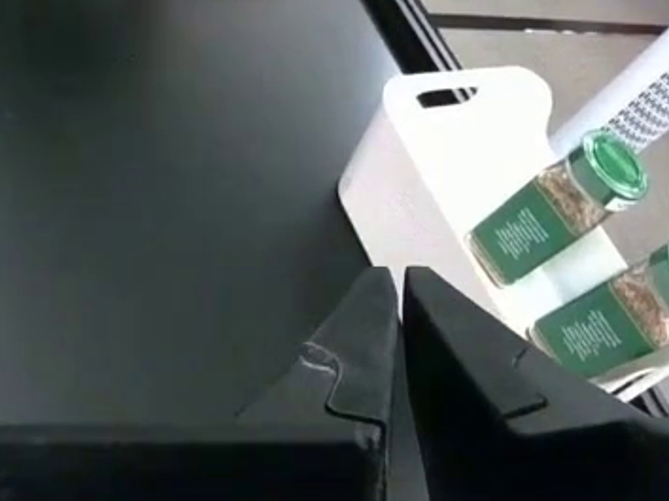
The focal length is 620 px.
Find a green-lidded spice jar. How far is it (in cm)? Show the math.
Position in the image: (594, 182)
Opposite edges: (535, 179), (578, 237)
Span in pixels = √((578 − 535)² + (237 − 179)²) = 72 px
Physical span ≈ 3.9 cm
Distance = focal length × physical span ÷ span in pixels = 620 × 3.9 ÷ 72 = 33.6 cm
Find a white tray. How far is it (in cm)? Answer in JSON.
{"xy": [418, 186], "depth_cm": 31.0}
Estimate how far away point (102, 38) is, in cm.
37.2
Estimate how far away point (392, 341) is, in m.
0.078
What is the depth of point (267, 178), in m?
0.367
